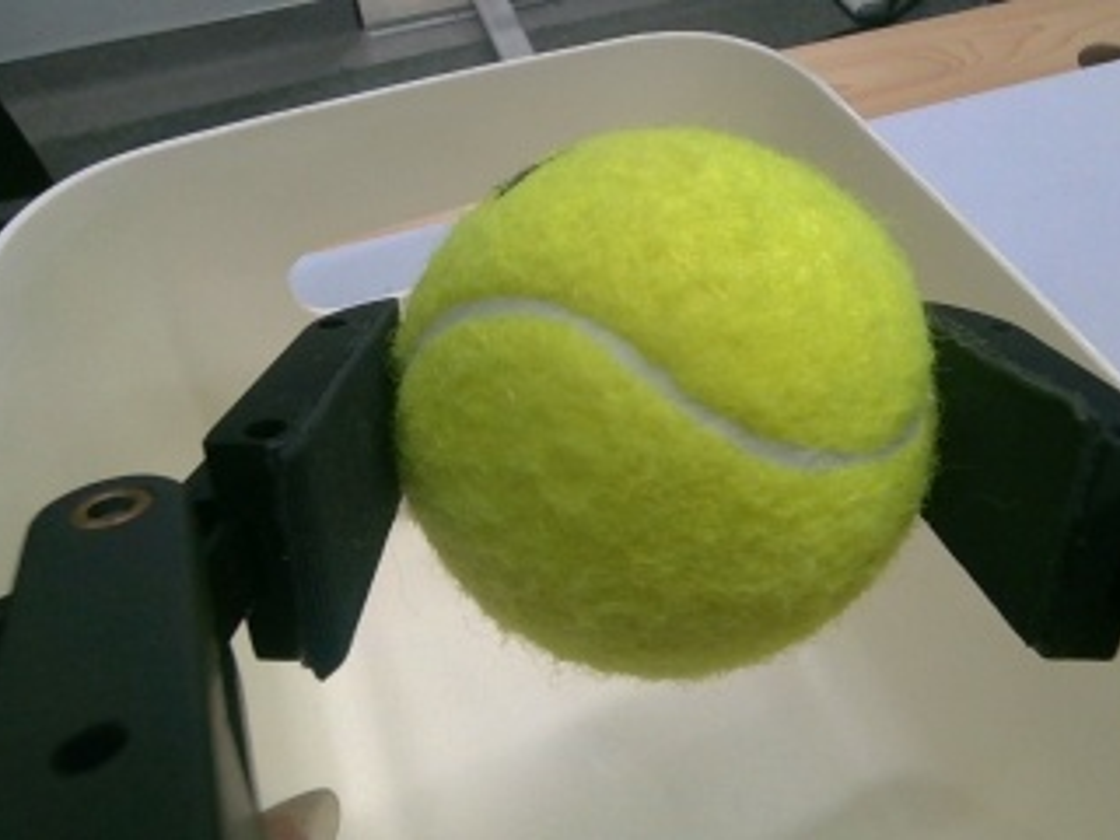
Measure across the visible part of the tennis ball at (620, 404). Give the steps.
Actual size ≈ 6.5 cm
Edge pixels: (400, 404), (932, 404)
Apparent size = 932 − 400 = 532 px
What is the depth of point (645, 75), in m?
0.19
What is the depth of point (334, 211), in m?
0.19
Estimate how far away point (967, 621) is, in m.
0.20
